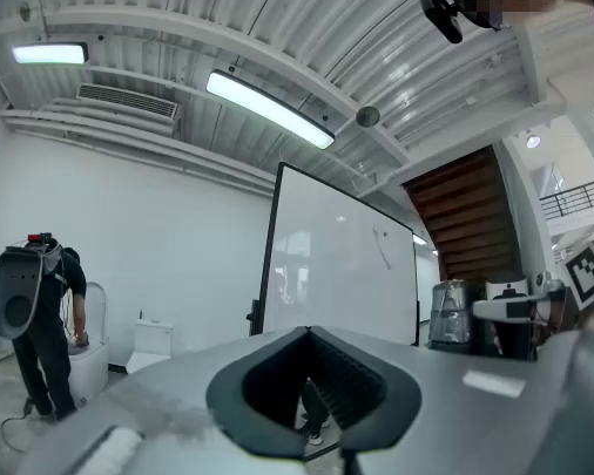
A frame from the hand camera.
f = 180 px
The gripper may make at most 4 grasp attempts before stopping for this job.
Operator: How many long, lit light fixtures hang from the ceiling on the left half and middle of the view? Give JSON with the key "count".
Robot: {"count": 2}
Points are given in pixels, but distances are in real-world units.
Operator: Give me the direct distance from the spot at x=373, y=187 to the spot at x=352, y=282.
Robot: About 1.78 m.
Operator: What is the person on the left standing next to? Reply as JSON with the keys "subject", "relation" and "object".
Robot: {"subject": "person", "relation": "next to", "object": "white toilet"}
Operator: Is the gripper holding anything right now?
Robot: No, nothing can be seen held between the gripper's fingers.
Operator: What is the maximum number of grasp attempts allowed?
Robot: 4 attempts
